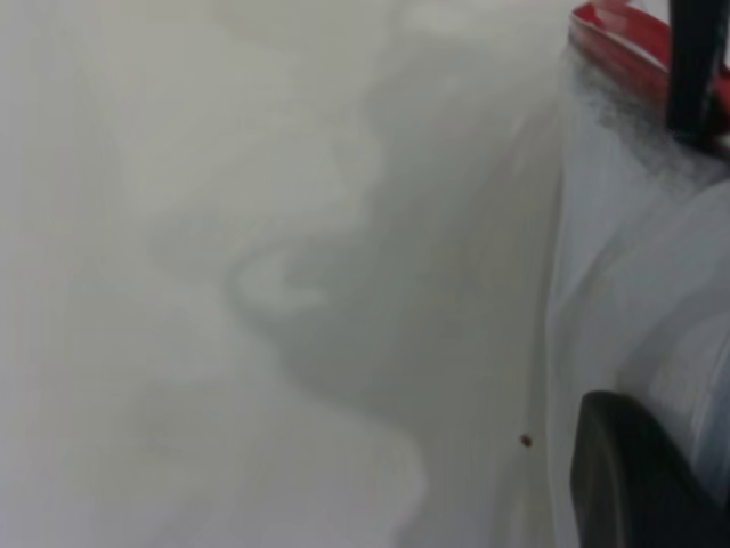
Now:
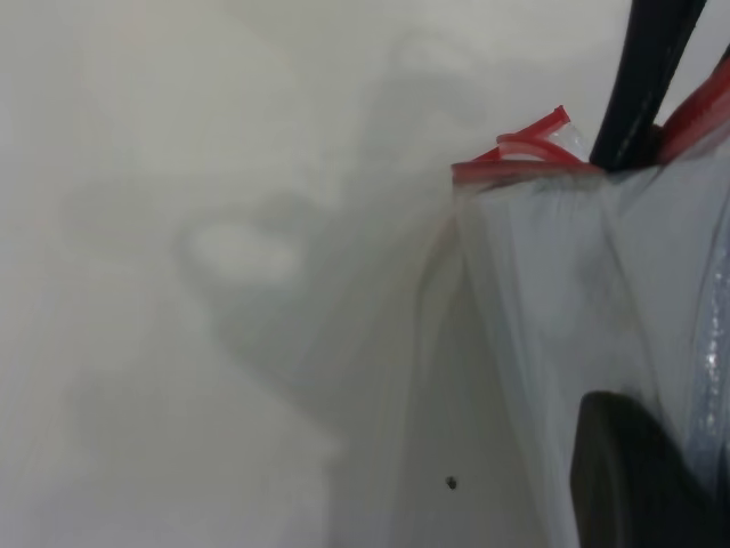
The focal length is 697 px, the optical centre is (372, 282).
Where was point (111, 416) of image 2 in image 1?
[190, 440]
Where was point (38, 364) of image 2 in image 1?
[116, 406]
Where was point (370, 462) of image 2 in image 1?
[442, 436]
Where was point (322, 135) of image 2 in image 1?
[333, 130]
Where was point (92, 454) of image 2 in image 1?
[181, 479]
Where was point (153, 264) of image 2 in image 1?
[200, 290]
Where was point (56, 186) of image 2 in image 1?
[98, 238]
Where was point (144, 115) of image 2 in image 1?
[163, 153]
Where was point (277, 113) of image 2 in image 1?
[286, 119]
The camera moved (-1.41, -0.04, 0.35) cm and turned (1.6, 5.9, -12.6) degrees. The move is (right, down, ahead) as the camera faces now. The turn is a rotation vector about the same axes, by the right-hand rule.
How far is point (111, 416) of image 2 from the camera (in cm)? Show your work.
Same point in image 1: (190, 440)
Lens distortion: small
Without the rotation = (190, 440) rotated by (-1.6, -5.9, 12.6) degrees = (76, 413)
Disparity in x = 76 - 111 = -35 px
Pixels from centre = 76 - 372 = -296 px
Depth = (focal length × move right - pixels from centre × move ahead) / disparity = (697 × (-1.41) - (-296) × 0.35) / (-35) = (-982.77 - (-103.6)) / (-35) = -879.17 / (-35) = 25.1 cm
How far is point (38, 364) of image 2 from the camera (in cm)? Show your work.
Same point in image 1: (116, 406)
Lens distortion: small
Without the rotation = (116, 406) rotated by (-1.6, -5.9, 12.6) degrees = (6, 362)
Disparity in x = 6 - 38 = -32 px
Pixels from centre = 6 - 372 = -366 px
Depth = (focal length × move right - pixels from centre × move ahead) / disparity = (697 × (-1.41) - (-366) × 0.35) / (-32) = (-982.77 - (-128.1)) / (-32) = -854.67 / (-32) = 26.7 cm
